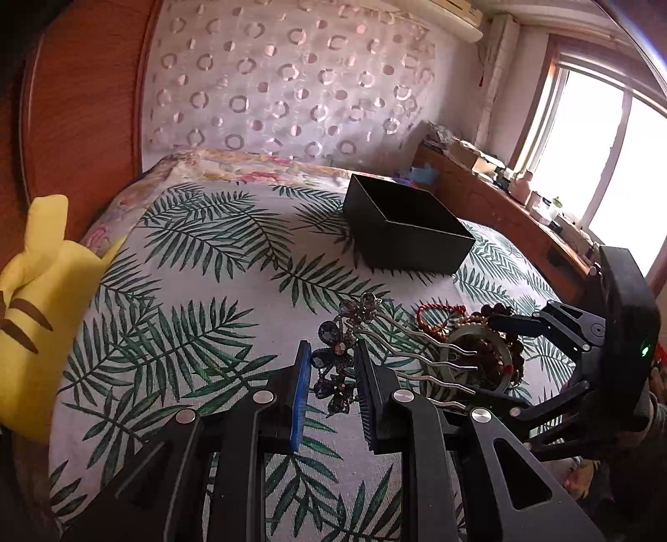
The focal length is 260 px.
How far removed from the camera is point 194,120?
4.846 ft

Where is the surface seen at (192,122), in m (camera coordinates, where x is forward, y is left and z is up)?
(1.485, 1.093, 1.259)

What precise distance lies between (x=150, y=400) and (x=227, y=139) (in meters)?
2.11

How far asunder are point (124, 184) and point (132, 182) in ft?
0.13

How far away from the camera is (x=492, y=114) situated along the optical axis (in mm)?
1527

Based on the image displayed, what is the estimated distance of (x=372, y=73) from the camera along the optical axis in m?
1.50

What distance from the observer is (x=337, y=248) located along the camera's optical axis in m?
0.28

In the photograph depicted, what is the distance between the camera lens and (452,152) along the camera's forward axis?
5.550 feet

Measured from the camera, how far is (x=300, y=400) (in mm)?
80

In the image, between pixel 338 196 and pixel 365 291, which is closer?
pixel 365 291

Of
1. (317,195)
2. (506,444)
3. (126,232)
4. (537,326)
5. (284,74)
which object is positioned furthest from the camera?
(284,74)

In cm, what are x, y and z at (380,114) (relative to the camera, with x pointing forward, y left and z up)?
(176.8, -39.7, 141.0)

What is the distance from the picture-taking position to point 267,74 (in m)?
1.38

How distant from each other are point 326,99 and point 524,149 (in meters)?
1.64

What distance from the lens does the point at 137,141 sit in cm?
79.4

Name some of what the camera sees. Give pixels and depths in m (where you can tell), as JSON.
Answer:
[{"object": "yellow plush toy", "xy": [38, 317]}, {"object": "cluttered wooden shelf", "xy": [500, 196], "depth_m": 1.292}, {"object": "palm-leaf printed cloth", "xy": [188, 292], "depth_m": 0.184}, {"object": "metal hair comb", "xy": [340, 355], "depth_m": 0.125}]

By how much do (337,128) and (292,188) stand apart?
1.85 metres

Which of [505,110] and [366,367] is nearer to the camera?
[366,367]
